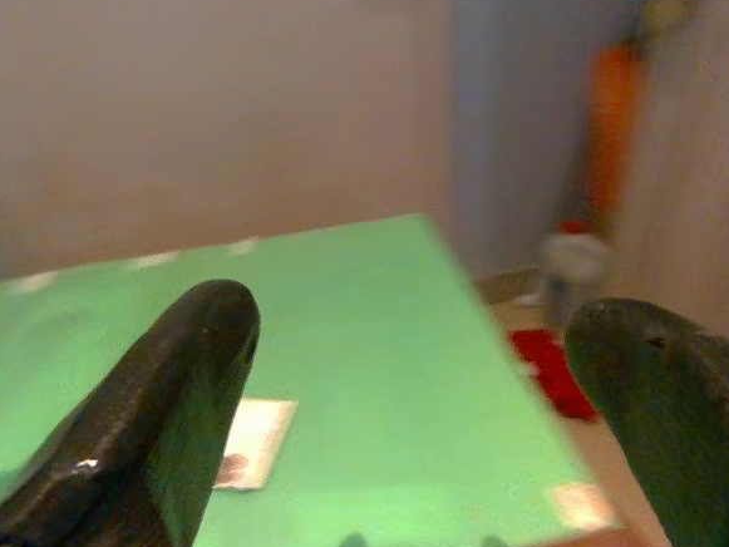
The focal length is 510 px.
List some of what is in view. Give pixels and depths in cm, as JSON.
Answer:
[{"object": "tag", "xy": [255, 439], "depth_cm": 34.8}]

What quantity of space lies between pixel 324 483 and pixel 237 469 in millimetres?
59

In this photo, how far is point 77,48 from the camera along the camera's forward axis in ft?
2.923

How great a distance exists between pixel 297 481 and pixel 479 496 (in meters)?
0.113

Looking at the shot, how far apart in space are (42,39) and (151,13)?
0.188 meters

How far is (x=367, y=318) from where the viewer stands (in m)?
0.460

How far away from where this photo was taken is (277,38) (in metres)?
0.922

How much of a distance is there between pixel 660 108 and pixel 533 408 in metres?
0.663

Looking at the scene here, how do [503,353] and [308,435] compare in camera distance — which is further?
[503,353]

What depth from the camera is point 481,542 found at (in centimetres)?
27.7

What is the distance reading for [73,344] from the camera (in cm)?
47.2

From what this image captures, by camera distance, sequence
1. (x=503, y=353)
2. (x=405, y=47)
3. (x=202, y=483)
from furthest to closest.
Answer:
(x=405, y=47)
(x=503, y=353)
(x=202, y=483)

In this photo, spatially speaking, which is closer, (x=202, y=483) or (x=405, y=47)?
(x=202, y=483)

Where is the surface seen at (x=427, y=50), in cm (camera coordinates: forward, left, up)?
(96.6, -12.0, 42.5)

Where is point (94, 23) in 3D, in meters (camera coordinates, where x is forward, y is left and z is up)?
(0.877, 0.459, 0.426)

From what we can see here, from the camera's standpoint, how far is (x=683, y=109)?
75.4 cm

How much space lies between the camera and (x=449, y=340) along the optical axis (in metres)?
0.421

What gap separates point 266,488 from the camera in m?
0.316
